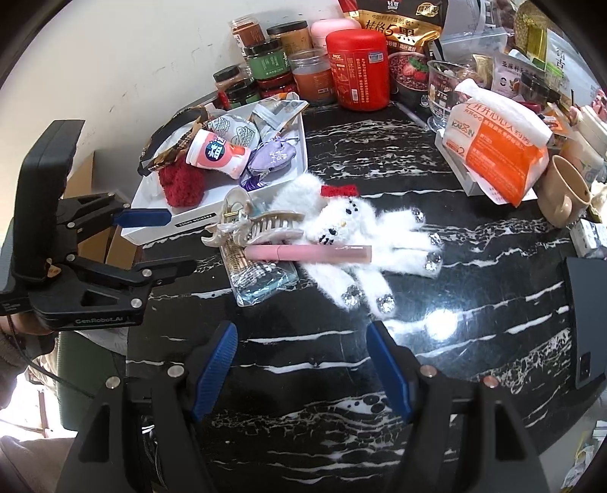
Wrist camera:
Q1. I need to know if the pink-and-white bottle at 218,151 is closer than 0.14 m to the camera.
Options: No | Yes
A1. No

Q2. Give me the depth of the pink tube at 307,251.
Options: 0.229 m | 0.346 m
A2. 0.229 m

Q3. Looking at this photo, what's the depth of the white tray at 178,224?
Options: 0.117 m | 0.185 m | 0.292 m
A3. 0.292 m

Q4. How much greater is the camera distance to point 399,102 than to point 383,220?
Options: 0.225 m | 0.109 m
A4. 0.109 m

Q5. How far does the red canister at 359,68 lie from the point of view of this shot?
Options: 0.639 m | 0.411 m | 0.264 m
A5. 0.264 m

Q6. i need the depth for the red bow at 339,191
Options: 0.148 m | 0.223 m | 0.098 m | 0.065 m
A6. 0.223 m

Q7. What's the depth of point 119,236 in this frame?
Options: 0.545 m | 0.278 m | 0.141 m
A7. 0.545 m

